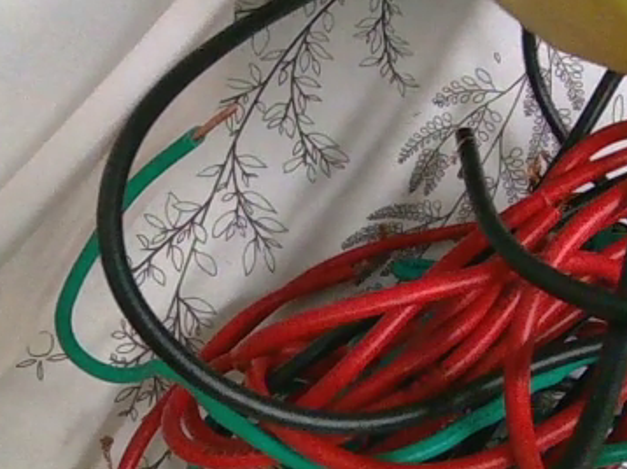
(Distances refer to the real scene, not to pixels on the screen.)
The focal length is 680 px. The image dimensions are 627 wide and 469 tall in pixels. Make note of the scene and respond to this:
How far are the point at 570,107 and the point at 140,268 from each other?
0.365 ft

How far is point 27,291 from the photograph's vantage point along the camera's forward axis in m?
0.15

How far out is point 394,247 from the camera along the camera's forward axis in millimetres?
153

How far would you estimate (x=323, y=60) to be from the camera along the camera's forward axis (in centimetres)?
17.1

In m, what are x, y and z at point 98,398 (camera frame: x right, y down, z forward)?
(-0.046, 0.035, 0.144)

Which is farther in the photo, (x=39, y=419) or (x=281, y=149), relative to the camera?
(x=281, y=149)

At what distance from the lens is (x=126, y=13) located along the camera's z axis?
17.2 centimetres

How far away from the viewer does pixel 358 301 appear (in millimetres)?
112

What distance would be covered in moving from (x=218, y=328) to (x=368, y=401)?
51 mm

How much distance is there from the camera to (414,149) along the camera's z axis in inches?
6.49

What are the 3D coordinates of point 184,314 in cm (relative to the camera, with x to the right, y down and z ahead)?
(-2.8, 1.8, 15.0)

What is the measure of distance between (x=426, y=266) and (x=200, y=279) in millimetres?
50

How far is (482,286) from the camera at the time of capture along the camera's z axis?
0.11m

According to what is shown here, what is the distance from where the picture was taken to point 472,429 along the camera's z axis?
10.5cm

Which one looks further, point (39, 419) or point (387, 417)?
point (39, 419)

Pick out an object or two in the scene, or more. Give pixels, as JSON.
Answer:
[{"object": "green cable", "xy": [65, 305]}, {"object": "black cable", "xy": [126, 144]}]

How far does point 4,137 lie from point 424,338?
11.1cm

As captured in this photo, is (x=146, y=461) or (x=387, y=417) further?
(x=146, y=461)
